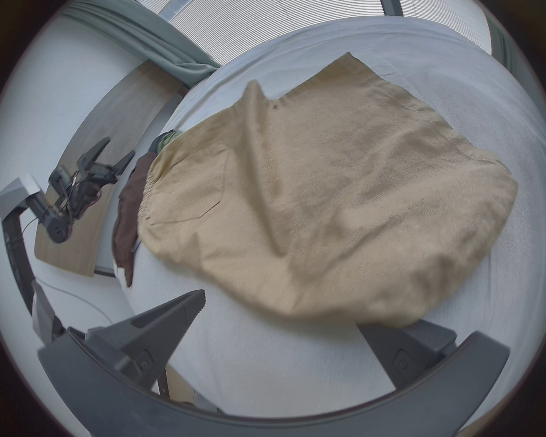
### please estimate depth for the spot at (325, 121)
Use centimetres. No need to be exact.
~14 centimetres

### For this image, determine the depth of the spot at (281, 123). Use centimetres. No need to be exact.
~17 centimetres

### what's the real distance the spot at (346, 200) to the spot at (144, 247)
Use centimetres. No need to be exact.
~42 centimetres

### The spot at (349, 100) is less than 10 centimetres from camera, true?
No

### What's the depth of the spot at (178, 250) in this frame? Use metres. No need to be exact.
~0.14 metres

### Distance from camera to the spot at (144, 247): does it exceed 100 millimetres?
Yes

